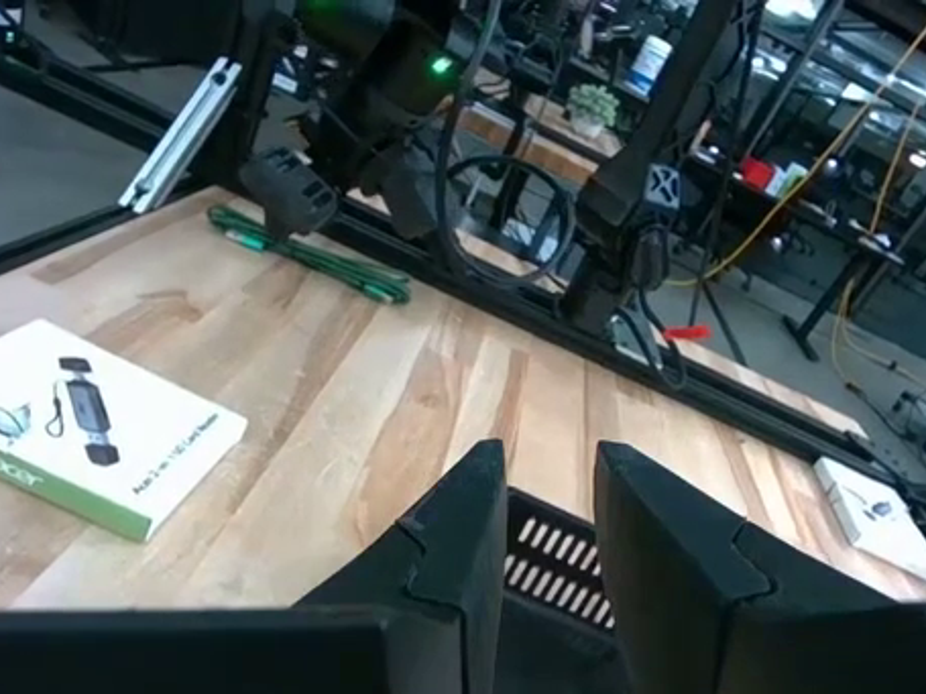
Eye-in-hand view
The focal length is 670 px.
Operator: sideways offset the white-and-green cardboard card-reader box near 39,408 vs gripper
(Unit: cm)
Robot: Roughly 21.2 centimetres left for the white-and-green cardboard card-reader box near 39,408.
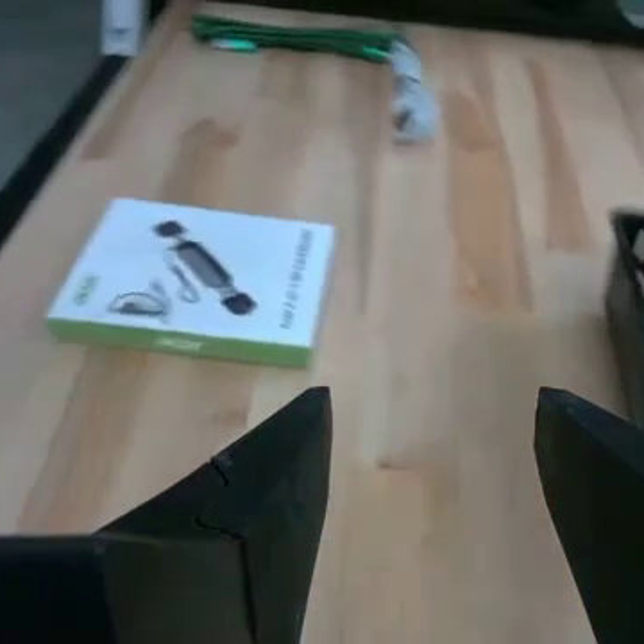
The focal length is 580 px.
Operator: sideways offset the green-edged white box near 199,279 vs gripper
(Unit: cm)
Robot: Roughly 9.9 centimetres left for the green-edged white box near 199,279.
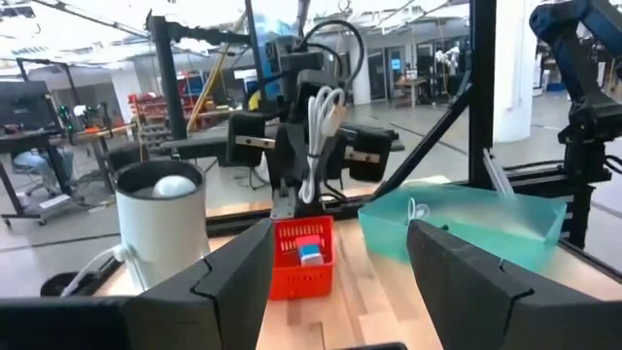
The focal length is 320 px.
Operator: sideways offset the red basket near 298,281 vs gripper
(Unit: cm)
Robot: Roughly 3.1 centimetres left for the red basket near 298,281.
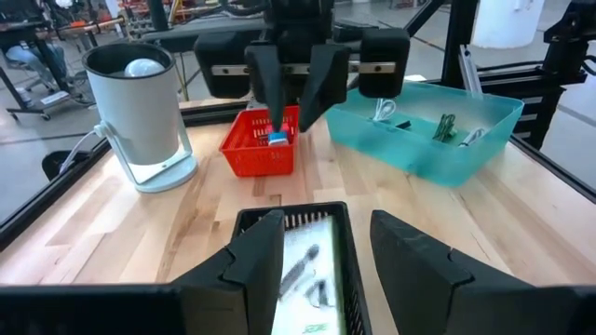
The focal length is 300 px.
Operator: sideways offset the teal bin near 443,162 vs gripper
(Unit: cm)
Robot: Roughly 16.9 centimetres right for the teal bin near 443,162.
